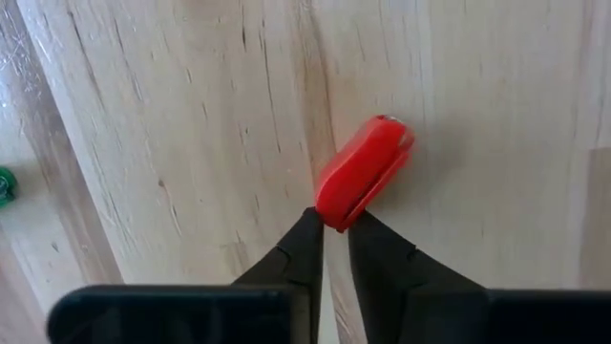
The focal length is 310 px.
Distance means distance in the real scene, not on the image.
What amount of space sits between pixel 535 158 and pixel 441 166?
32 millimetres

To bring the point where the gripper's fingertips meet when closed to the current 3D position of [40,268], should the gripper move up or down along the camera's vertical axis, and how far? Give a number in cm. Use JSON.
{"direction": "down", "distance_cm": 2.1}

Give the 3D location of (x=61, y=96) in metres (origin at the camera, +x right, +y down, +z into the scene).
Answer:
(-0.089, -0.028, 0.110)

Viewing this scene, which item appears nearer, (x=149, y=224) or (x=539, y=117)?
(x=539, y=117)

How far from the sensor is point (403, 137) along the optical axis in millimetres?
96

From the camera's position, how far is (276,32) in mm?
100

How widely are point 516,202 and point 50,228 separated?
18.3 centimetres

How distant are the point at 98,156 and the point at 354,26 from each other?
0.340 feet

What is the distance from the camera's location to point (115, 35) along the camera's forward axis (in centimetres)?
10.3

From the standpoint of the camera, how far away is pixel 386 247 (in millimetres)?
76

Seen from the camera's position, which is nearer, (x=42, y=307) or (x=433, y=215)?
(x=433, y=215)

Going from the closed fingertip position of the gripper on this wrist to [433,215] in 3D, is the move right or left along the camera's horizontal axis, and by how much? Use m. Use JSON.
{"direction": "right", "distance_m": 0.037}

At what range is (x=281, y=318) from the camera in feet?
0.117

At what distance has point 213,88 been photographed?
106 mm

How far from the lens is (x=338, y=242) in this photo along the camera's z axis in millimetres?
120

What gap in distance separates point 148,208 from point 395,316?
0.100m

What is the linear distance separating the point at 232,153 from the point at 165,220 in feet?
0.131

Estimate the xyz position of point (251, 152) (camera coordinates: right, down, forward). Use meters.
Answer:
(-0.020, -0.008, 0.112)

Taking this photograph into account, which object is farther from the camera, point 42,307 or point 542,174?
point 42,307

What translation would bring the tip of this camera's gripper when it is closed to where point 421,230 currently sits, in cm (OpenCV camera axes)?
(3.3, 0.2, 0.7)

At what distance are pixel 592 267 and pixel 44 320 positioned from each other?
0.232 meters

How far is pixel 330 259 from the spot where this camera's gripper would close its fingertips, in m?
0.019

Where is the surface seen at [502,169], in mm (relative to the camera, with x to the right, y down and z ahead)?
(68, -2, 107)

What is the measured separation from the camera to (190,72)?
105 mm

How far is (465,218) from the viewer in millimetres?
114
